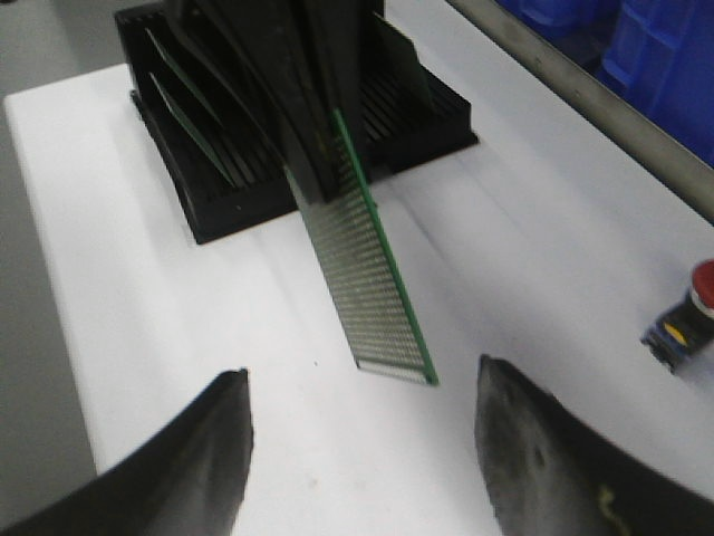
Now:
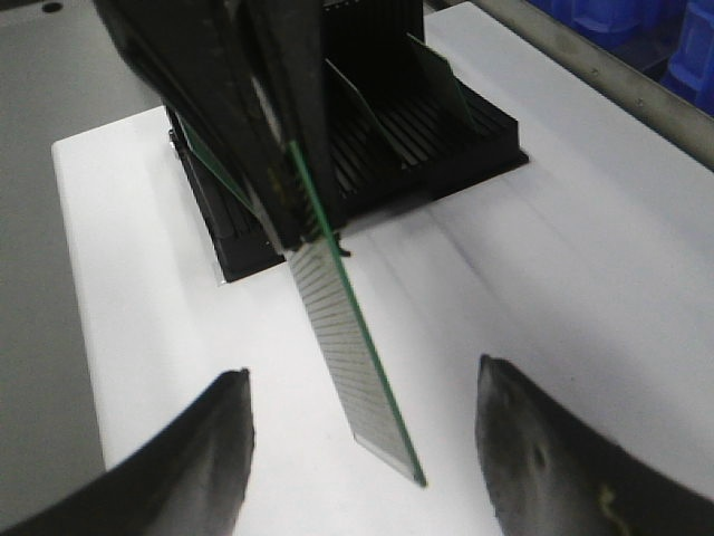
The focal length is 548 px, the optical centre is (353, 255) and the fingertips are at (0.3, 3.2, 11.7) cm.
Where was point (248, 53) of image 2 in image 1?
[300, 33]
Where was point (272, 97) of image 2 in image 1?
[318, 72]
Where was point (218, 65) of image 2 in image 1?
[279, 41]
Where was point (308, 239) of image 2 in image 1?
[341, 193]
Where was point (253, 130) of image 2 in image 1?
[305, 98]
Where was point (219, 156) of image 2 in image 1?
[258, 119]
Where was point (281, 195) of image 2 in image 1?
[324, 154]
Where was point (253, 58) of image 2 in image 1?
[304, 38]
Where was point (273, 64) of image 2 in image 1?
[321, 44]
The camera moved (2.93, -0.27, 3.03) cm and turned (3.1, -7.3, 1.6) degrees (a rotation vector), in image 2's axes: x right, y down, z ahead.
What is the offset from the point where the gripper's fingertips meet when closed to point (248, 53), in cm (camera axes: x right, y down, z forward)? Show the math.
Same point in image 1: (300, 33)
Lens distortion: small
With the camera's turn undone = (300, 33) rotated by (-3.1, 7.3, -1.6) degrees = (365, 68)
Disparity in x = 365 - 248 = 117 px
Pixels from centre = 365 - 353 = 12 px
Depth = (focal length * move right - pixels from centre * move ahead) / disparity = (548 * 2.93 - 12 * 3.03) / 117 = (1605.64 - 36.36) / 117 = 1569.28 / 117 = 13.4 cm
Right of the camera = (x - centre x) * depth / focal length = (248 - 353) * 13.4 / 548 = -2.6 cm
Down from the camera = (y - centre y) * depth / focal length = (53 - 255) * 13.4 / 548 = -4.9 cm
From the fingertips = (right, down, depth) - fingertips = (-2.6, -4.9, 13.4) - (0.3, 3.2, 11.7) = (-2.9, -8.1, 1.7) cm
Would closing now pinch that exact spot? no
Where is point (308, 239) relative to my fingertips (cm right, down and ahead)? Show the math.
Same point in image 1: (341, 193)
Lens distortion: small
With the camera's turn undone = (341, 193) rotated by (-3.1, 7.3, -1.6) degrees = (410, 222)
Disparity in x = 410 - 308 = 102 px
Pixels from centre = 410 - 353 = 57 px
Depth = (focal length * move right - pixels from centre * move ahead) / disparity = (548 * 2.93 - 57 * 3.03) / 102 = (1605.64 - 172.71) / 102 = 1432.93 / 102 = 14.0 cm
Right of the camera = (x - centre x) * depth / focal length = (308 - 353) * 14.0 / 548 = -1.1 cm
Down from the camera = (y - centre y) * depth / focal length = (239 - 255) * 14.0 / 548 = -0.4 cm
From the fingertips = (right, down, depth) - fingertips = (-1.1, -0.4, 14.0) - (0.3, 3.2, 11.7) = (-1.4, -3.6, 2.3) cm
Would closing now pinch that exact spot? no
